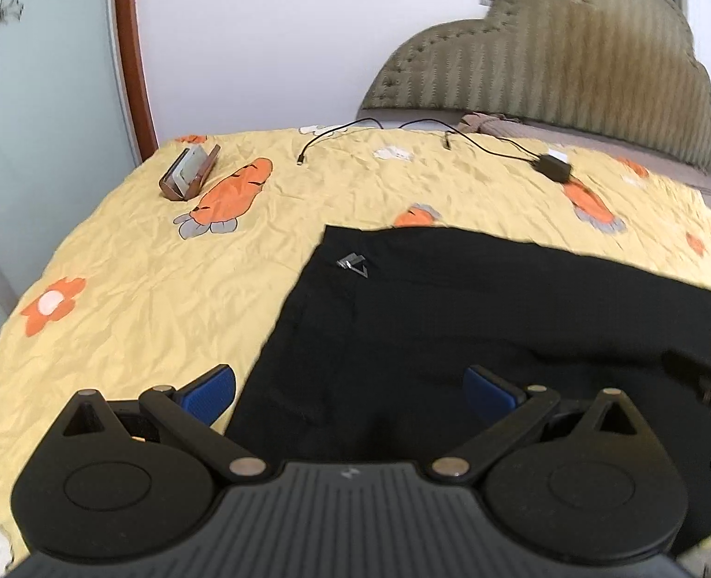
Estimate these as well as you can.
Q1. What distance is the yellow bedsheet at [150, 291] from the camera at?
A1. about 0.317 m

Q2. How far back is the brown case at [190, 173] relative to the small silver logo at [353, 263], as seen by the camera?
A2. about 0.130 m

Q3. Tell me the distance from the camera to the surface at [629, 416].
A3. about 0.067 m

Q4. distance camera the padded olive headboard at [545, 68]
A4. about 0.856 m

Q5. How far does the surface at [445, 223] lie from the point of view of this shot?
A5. about 0.416 m

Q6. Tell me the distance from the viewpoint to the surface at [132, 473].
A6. about 0.051 m

